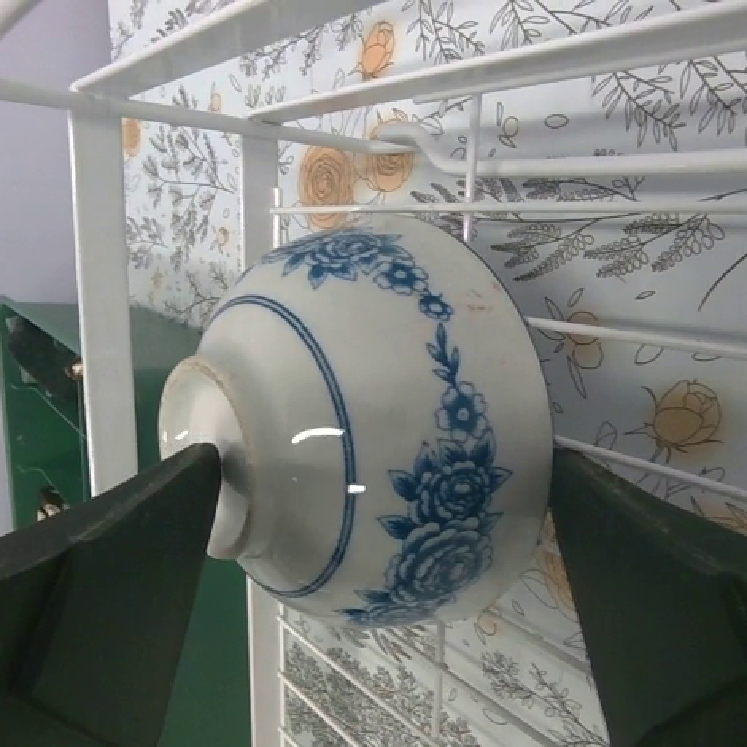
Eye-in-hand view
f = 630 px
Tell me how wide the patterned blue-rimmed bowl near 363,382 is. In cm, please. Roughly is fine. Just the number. 8
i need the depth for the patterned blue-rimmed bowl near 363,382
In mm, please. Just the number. 129
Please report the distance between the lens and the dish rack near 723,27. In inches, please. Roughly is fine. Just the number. 4
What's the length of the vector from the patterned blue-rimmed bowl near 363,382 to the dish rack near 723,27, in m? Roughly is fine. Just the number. 0.09
